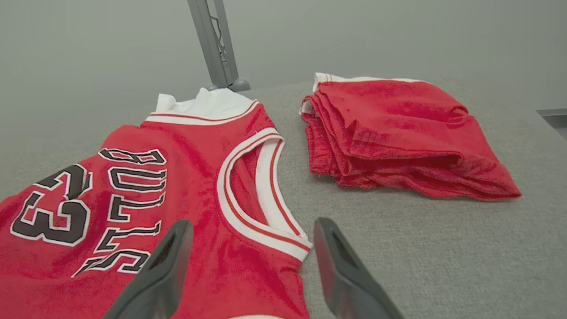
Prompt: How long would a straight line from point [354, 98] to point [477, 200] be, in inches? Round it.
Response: Roughly 6in.

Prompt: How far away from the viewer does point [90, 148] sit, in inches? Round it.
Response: Roughly 15in.

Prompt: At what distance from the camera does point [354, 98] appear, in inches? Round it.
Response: Roughly 13in.

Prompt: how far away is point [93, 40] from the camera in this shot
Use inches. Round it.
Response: Roughly 25in.

